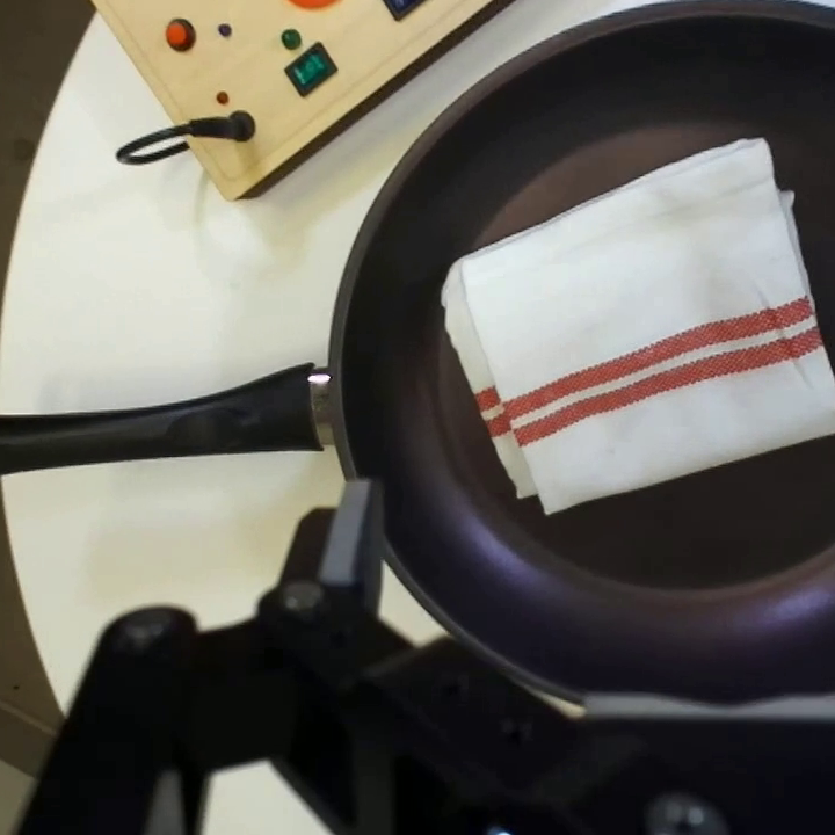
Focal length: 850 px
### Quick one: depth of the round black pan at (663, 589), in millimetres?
Around 434 mm.

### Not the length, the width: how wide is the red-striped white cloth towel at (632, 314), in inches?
About 6.0 in across.

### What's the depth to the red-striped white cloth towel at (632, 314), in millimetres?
Its depth is about 376 mm.

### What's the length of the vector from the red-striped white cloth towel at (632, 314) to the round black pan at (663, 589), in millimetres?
roughly 148 mm

